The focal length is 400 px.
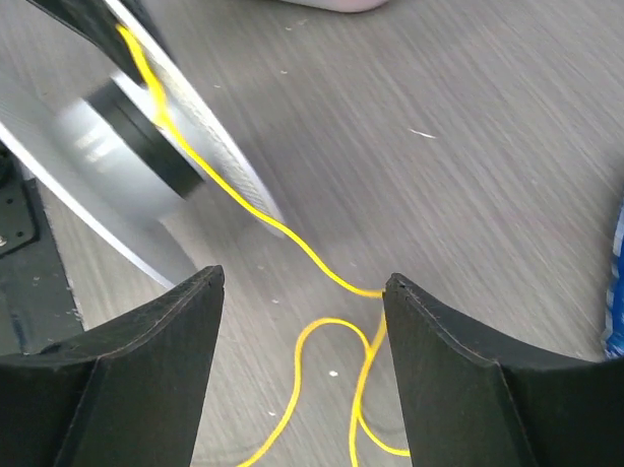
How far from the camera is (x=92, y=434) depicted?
64 millimetres

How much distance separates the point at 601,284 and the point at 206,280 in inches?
13.92

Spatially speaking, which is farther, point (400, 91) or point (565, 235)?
point (400, 91)

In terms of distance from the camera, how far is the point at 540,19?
0.408 metres

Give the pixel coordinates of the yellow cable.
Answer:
[237, 197]

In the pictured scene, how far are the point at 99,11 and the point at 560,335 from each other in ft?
1.264

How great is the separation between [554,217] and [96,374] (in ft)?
1.281

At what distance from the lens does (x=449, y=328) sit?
90 millimetres

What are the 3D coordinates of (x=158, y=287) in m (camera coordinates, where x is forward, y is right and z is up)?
(0.374, -0.145, -0.051)

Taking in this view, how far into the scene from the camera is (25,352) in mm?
368

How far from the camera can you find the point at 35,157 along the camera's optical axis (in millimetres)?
146

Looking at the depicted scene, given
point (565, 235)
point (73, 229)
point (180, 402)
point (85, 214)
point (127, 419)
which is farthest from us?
point (73, 229)

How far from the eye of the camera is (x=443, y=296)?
1.146 ft

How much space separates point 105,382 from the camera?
64 mm

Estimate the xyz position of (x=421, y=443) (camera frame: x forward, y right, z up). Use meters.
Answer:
(0.102, 0.028, -0.054)

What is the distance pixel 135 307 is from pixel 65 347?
1.056 ft

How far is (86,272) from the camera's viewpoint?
384mm

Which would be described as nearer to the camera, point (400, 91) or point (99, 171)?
point (99, 171)
